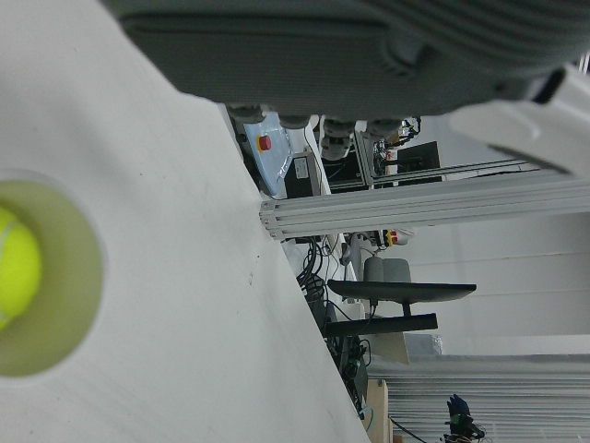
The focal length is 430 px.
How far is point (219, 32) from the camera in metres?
0.078

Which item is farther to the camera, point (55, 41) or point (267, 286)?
point (267, 286)

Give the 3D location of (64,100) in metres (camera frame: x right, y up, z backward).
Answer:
(-0.164, 0.085, -0.299)

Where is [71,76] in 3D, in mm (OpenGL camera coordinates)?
(-162, 104, -305)

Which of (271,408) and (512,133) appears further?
(271,408)

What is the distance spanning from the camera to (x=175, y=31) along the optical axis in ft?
0.259

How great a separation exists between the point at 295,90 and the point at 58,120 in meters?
0.266

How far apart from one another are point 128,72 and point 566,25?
36.8 cm

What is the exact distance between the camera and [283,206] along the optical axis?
0.647 m

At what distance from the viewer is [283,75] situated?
8.5cm

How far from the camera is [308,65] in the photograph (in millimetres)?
82

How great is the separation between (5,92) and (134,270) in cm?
16.2

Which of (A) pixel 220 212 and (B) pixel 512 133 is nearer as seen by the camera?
(B) pixel 512 133

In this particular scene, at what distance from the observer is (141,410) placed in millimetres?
360

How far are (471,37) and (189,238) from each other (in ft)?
1.346

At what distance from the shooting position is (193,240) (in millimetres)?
452

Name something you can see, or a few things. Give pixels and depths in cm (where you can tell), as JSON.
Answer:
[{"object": "ball", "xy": [14, 269]}, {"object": "palm", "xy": [350, 47], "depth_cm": 7.6}]

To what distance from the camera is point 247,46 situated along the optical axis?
80 mm
